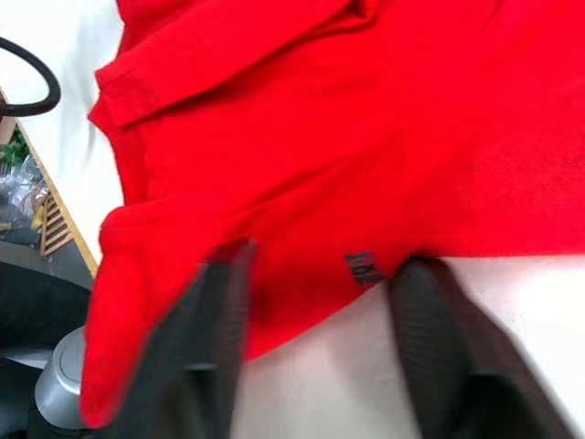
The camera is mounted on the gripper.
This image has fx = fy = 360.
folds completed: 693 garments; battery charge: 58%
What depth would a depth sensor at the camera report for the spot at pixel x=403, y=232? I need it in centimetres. about 8.3 cm
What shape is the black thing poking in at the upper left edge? It is a thin, curved loop, like a bent cable.
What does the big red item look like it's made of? Soft fabric
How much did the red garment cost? Can't tell from the photo.
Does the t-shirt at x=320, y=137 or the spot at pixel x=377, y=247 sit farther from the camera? the t-shirt at x=320, y=137
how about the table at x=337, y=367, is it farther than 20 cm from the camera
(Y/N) N
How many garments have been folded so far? 693 garments
